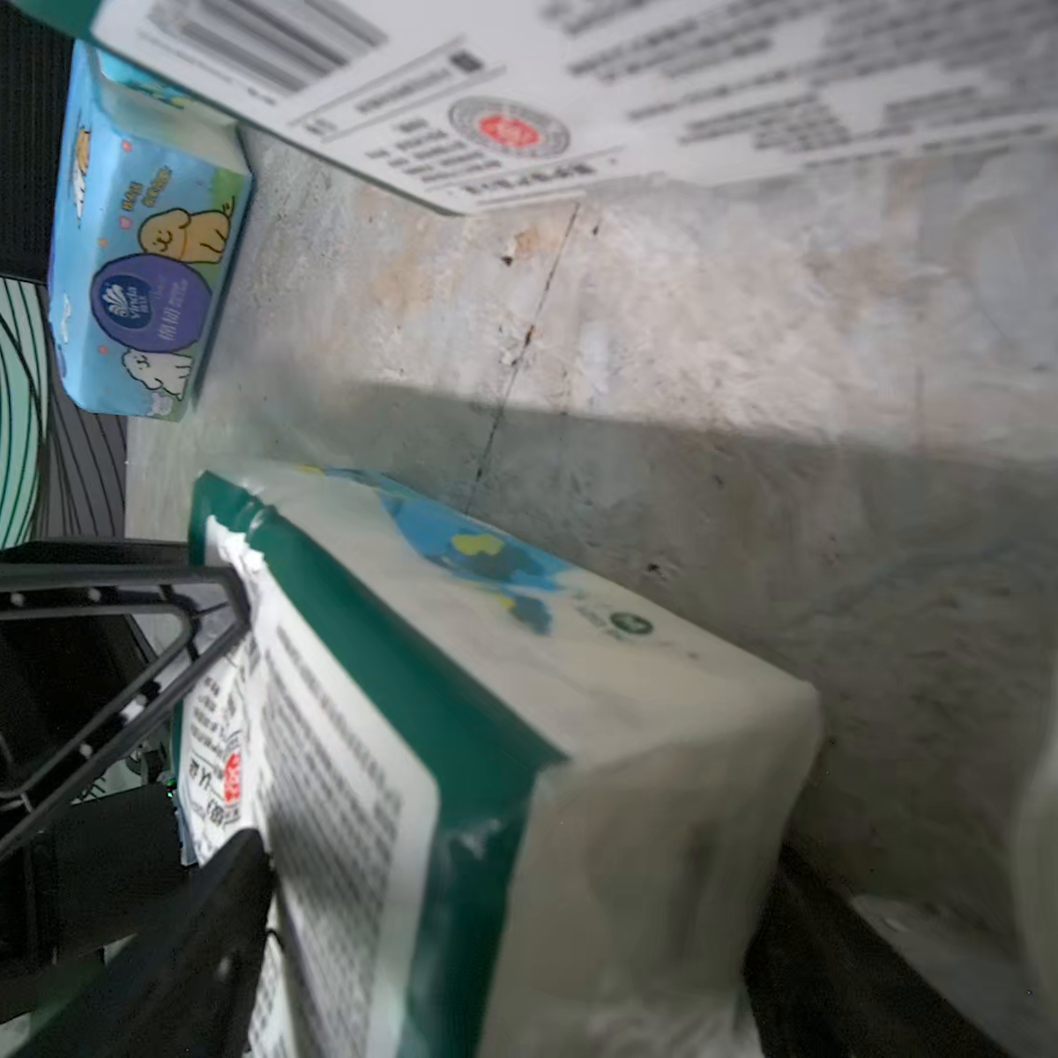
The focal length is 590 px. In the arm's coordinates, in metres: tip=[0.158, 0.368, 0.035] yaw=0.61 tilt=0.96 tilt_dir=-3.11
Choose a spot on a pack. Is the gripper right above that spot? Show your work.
Pack: at (450, 688)
Going straight down, the gripper lands at: (493, 862)
Error right in the image ~ 0.014 m, after correcting for the viewing angle (in raw pixels, the point is left of the landing spot)
Error up in the image ~ 0.032 m
Image right, in the arm's axes = (cos(yaw), sin(yaw)) = (cos(0.61), sin(0.61)) = (0.820, 0.573)
Image up, in the arm's axes = (-sin(yaw), cos(yaw)) = (-0.573, 0.820)
Move = error right * image right + error up * image up = 0.014 * (0.820, 0.573) + 0.032 * (-0.573, 0.820) = (-0.007, 0.034) m
Goal = tip + move = (0.158, 0.368) + (-0.007, 0.034) = (0.151, 0.402) m
Distance to move = sqrt((-0.007)**2 + 0.034**2) = 0.035 m
Lined up (within 0.02 m)? 0.035 >= 0.02, so no
